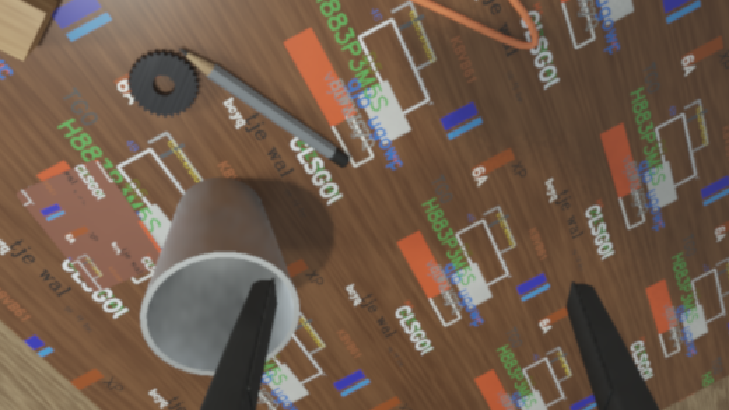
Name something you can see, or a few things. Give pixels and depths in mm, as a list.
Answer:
- block (10, 16): 319 mm
- gear (163, 67): 365 mm
- cup (214, 286): 406 mm
- pencil (269, 109): 389 mm
- card (93, 224): 411 mm

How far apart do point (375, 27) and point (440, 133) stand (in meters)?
0.087

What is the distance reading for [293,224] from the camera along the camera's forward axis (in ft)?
1.450

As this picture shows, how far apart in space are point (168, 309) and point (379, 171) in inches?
6.42

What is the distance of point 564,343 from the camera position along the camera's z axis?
1.826 ft

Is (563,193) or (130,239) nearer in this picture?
(130,239)

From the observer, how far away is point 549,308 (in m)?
0.532

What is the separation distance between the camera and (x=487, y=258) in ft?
1.613

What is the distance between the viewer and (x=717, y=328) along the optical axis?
1.936ft

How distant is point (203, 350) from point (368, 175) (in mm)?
157

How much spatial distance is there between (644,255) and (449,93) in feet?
0.784

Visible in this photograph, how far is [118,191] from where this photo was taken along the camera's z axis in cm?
40.4

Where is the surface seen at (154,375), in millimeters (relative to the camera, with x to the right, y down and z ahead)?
(-156, 127, 481)

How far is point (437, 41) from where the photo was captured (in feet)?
1.306

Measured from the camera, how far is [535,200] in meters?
0.474

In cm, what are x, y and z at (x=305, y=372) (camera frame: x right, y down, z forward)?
(-4.7, 13.4, 51.0)
